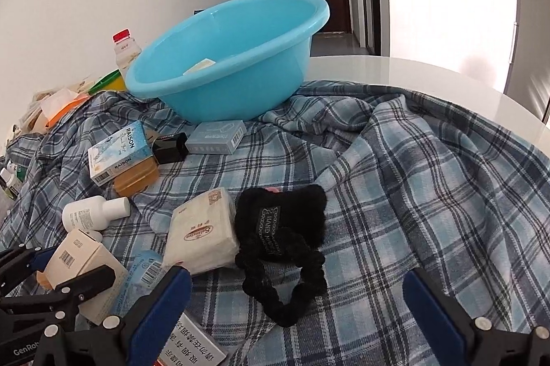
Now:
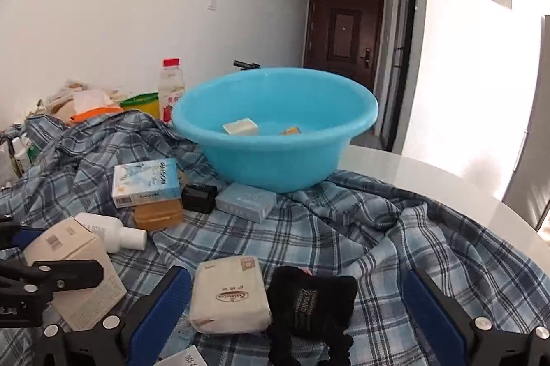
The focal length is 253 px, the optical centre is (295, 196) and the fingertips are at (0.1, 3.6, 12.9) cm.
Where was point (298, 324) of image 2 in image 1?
[267, 248]
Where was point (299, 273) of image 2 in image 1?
[262, 193]
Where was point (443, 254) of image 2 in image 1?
[429, 145]
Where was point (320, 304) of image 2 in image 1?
[284, 221]
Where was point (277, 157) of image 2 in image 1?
[231, 81]
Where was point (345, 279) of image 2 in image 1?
[310, 189]
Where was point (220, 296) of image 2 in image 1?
[188, 236]
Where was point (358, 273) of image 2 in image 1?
[330, 181]
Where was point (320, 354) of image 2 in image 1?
[298, 278]
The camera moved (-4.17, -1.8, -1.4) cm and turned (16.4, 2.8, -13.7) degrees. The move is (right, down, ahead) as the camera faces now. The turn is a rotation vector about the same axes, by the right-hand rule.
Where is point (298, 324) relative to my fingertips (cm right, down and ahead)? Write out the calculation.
Match in image 1: (267, 248)
Lens distortion: significant, but it mostly cancels in the depth
Without the rotation = (267, 248) rotated by (-16.4, -2.8, 13.7) degrees = (229, 320)
Disparity in x = 229 − 298 = -69 px
Pixels from centre = 229 − 295 = -66 px
Depth = (focal length × move right − pixels from centre × move ahead) / disparity = (253 × (-4.17) − (-66) × (-1.4)) / (-69) = (-1055.01 − 92.4) / (-69) = -1147.41 / (-69) = 16.6 cm
Right of the camera ≈ 0.2 cm
Down from the camera ≈ 9.3 cm
Offset = (right, down, depth) − fingertips = (0.2, 9.3, 16.6) − (0.1, 3.6, 12.9) = (0.1, 5.7, 3.7) cm
Would closing now pinch that exact spot? no
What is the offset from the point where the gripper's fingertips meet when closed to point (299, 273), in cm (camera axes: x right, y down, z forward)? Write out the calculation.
Match in image 1: (262, 193)
Lens distortion: small
Without the rotation = (262, 193) rotated by (-16.4, -2.8, 13.7) degrees = (241, 257)
Disparity in x = 241 − 299 = -58 px
Pixels from centre = 241 − 295 = -54 px
Depth = (focal length × move right − pixels from centre × move ahead) / disparity = (253 × (-4.17) − (-54) × (-1.4)) / (-58) = (-1055.01 − 75.6) / (-58) = -1130.61 / (-58) = 19.5 cm
Right of the camera ≈ 0.3 cm
Down from the camera ≈ 6.2 cm
Offset = (right, down, depth) − fingertips = (0.3, 6.2, 19.5) − (0.1, 3.6, 12.9) = (0.2, 2.6, 6.6) cm
Would closing now pinch that exact spot? no
